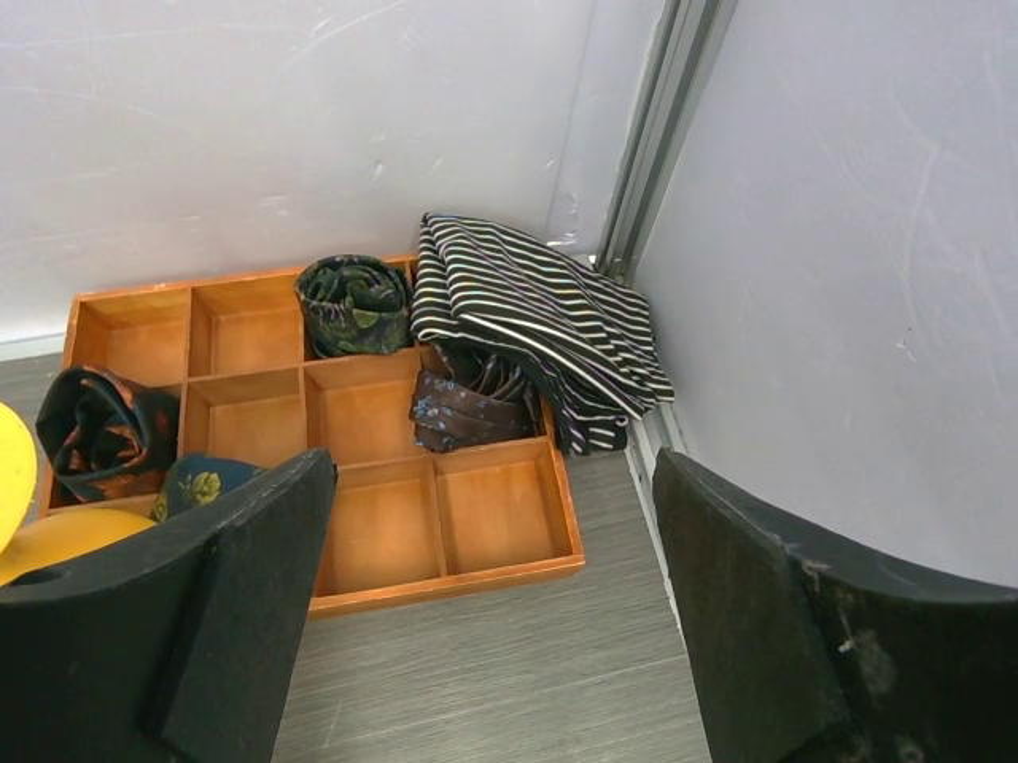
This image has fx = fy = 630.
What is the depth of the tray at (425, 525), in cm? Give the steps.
Physical size ≈ 40.3 cm
Opposite edges: (72, 312), (551, 578)
Size in the image = √((551 − 72)² + (578 − 312)²) = 548 px
Depth = focal length × physical size ÷ size in the image = 630 × 40.3 ÷ 548 = 46.3 cm
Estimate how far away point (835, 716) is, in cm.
7.0
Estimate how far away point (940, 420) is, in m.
0.258
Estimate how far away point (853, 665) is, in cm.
6.6
